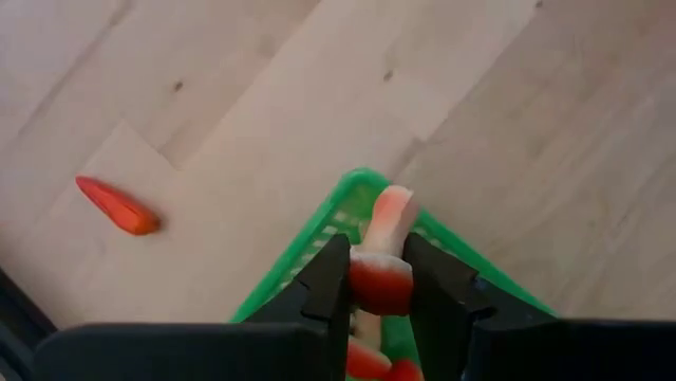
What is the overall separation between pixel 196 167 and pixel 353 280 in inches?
5.24

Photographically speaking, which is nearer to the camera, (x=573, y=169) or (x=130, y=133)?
(x=573, y=169)

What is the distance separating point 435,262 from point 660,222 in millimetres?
155

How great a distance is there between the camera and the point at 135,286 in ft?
0.611

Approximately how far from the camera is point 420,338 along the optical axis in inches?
3.14

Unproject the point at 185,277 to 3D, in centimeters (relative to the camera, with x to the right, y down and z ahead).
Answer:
(-8.4, 4.5, 18.4)

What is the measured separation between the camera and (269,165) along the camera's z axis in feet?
0.599

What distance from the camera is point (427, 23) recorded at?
0.179m

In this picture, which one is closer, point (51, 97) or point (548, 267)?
point (548, 267)

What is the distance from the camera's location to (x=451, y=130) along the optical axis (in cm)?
17.5

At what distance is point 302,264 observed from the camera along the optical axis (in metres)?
0.128

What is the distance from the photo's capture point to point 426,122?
0.578 ft

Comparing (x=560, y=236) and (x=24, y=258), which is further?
(x=24, y=258)

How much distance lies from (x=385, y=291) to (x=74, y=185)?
0.645 ft

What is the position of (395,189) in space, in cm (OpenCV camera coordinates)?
(1.7, -0.1, 10.5)

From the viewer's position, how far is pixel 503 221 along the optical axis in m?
0.170

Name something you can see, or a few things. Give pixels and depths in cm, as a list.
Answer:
- toy mushroom (382, 254): 9.2 cm

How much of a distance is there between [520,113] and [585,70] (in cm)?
3.9
